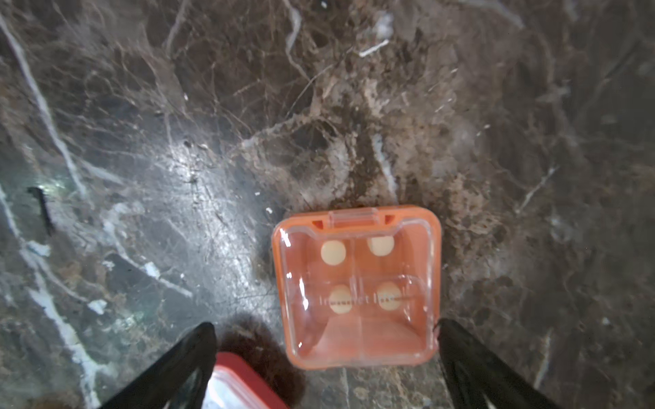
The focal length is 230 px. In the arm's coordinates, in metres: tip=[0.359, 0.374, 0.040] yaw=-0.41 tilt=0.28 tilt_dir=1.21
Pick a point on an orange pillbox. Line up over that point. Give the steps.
Orange pillbox: pixel (356, 286)
Where the gripper would land: (328, 309)
Error right in the picture ≈ 0.013 m
Error up in the picture ≈ 0.011 m
Picture right, in the arm's axes = (cos(yaw), sin(yaw)) = (cos(-0.41), sin(-0.41)) = (0.917, -0.399)
Picture up, in the arm's axes = (-sin(yaw), cos(yaw)) = (0.399, 0.917)
Move = error right · picture right + error up · picture up = 0.013 · (0.917, -0.399) + 0.011 · (0.399, 0.917) = (0.016, 0.005) m
New position = tip + move = (0.359, 0.374) + (0.016, 0.005) = (0.375, 0.379) m
Length of the move = √(0.016² + 0.005²) = 0.017 m
Lined up before the move (within 0.02 m)? 0.017 < 0.02, so yes
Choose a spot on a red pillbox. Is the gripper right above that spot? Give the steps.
Red pillbox: pixel (241, 382)
Where the gripper would land: (328, 309)
Error right in the picture ≈ -0.042 m
Error up in the picture ≈ -0.034 m
Picture right, in the arm's axes = (cos(yaw), sin(yaw)) = (cos(-0.41), sin(-0.41)) = (0.917, -0.399)
Picture up, in the arm's axes = (-sin(yaw), cos(yaw)) = (0.399, 0.917)
Move = error right · picture right + error up · picture up = -0.042 · (0.917, -0.399) + (-0.034) · (0.399, 0.917) = (-0.052, -0.014) m
New position = tip + move = (0.359, 0.374) + (-0.052, -0.014) = (0.307, 0.360) m
Length of the move = √((-0.052)² + (-0.014)²) = 0.054 m
Lined up (within 0.02 m)? 0.054 ≥ 0.02, so no
